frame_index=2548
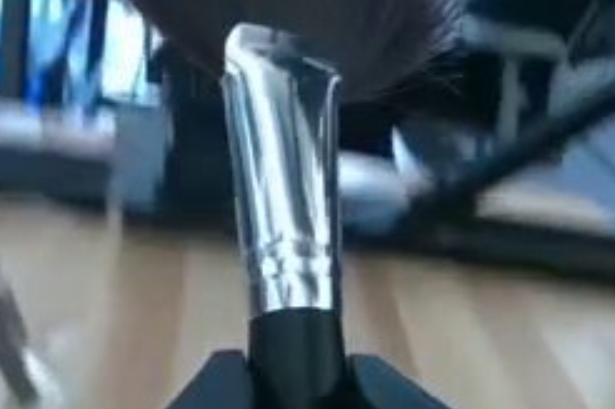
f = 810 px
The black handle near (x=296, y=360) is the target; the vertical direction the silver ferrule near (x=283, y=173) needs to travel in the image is down.
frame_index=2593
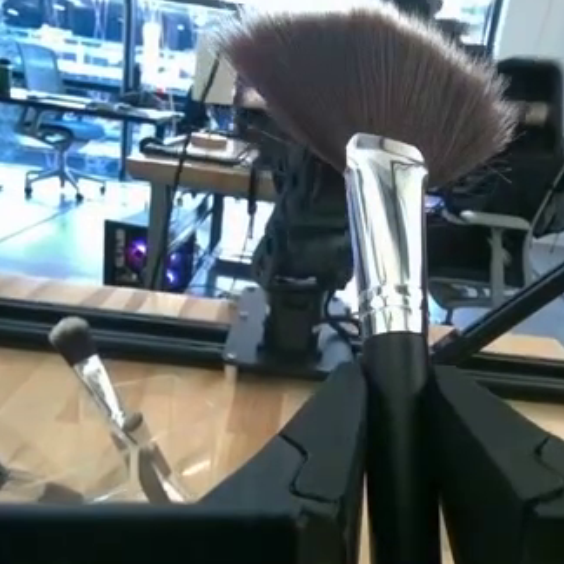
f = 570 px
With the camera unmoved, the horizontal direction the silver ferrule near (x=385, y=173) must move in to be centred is left.
